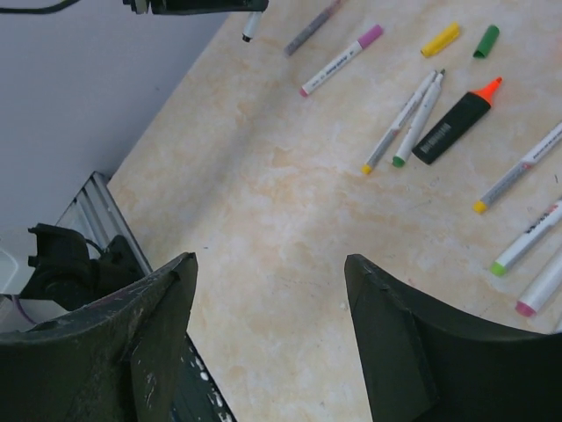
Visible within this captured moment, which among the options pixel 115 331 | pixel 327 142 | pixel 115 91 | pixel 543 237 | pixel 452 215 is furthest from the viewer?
pixel 115 91

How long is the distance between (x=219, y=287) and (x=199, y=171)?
18.6 cm

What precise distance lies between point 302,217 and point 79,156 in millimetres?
517

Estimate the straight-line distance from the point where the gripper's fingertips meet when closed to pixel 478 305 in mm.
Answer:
209

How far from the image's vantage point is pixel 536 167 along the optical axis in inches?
11.10

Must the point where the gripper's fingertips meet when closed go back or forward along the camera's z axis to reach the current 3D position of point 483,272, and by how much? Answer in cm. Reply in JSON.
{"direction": "forward", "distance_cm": 12.9}

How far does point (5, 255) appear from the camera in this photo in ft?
1.200

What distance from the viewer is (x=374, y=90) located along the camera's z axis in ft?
1.297

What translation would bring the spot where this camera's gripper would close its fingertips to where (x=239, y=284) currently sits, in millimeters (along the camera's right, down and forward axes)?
(-45, 63, 259)

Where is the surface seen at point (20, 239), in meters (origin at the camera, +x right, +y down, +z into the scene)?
(-0.296, 0.029, 0.387)

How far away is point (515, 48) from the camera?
324mm

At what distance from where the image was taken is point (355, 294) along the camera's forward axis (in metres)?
0.131

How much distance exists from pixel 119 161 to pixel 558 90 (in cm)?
71.9

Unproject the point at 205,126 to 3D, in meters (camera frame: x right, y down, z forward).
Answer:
(-0.121, -0.140, 0.550)

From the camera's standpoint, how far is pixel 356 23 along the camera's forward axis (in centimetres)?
44.7

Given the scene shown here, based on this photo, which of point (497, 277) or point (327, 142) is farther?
point (327, 142)

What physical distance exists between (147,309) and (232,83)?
516mm

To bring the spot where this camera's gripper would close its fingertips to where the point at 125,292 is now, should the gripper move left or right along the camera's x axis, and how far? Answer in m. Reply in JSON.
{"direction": "left", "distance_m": 0.042}

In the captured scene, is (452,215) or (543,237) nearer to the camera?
(543,237)

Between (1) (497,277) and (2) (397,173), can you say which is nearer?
(1) (497,277)

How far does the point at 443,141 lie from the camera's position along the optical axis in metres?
0.319

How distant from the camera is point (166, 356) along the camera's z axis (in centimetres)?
10.6

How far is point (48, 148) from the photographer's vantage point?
2.067ft

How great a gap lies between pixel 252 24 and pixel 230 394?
35.9 centimetres

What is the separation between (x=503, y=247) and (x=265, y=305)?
234mm

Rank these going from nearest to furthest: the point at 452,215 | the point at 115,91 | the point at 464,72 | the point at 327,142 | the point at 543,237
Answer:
the point at 543,237 → the point at 452,215 → the point at 464,72 → the point at 327,142 → the point at 115,91

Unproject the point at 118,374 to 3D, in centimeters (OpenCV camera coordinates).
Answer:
(-3.5, 3.5, 7.4)
